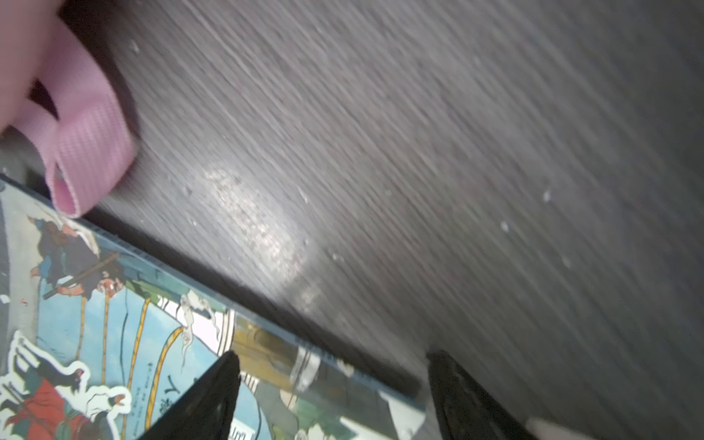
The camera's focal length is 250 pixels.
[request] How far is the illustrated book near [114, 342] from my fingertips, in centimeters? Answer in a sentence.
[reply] From the fingertips, the distance to the illustrated book near [114, 342] comes to 13 centimetres.
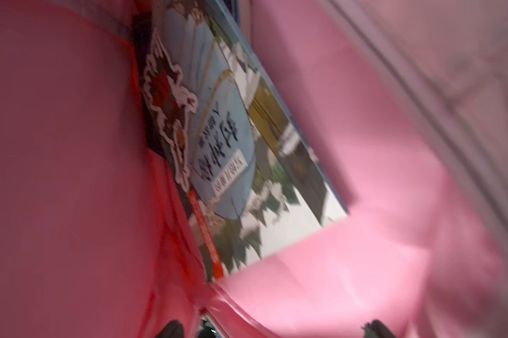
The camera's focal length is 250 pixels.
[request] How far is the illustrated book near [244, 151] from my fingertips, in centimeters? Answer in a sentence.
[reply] From the fingertips, the distance to the illustrated book near [244, 151] comes to 11 centimetres.
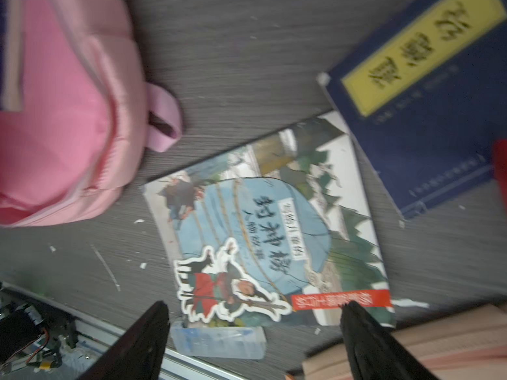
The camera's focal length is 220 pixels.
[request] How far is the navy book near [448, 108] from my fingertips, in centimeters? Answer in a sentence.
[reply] From the fingertips, the distance to the navy book near [448, 108] comes to 17 centimetres.
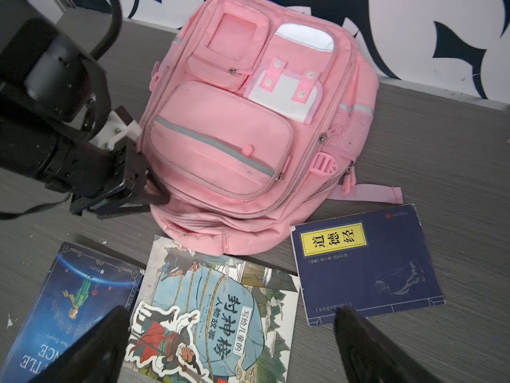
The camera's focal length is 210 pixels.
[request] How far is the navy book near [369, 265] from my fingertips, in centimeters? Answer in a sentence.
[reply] From the fingertips, the distance to the navy book near [369, 265] comes to 27 centimetres.
